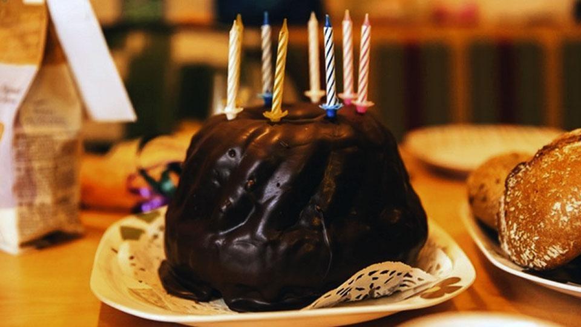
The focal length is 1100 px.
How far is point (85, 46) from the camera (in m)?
0.857
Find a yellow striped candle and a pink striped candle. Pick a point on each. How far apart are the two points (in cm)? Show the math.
Yellow striped candle: pixel (279, 76), depth ≈ 74.5 cm
Pink striped candle: pixel (364, 68), depth ≈ 75.7 cm
Difference across the image ≈ 5.8 cm
Depth difference = 75.7 - 74.5 = 1.2 cm
Distance = sqrt(difference across the image^2 + depth difference^2) = sqrt(5.8^2 + 1.2^2) = 5.9 cm
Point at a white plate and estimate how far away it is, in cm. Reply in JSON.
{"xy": [472, 143], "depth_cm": 123.6}
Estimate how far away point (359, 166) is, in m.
0.730
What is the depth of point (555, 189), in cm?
72.3
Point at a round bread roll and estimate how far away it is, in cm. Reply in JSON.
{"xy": [491, 185], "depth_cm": 84.7}
